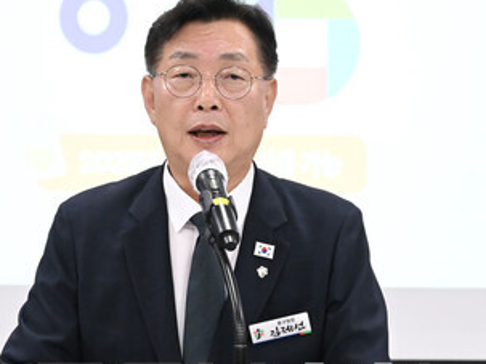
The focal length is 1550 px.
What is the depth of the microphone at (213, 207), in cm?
199.1
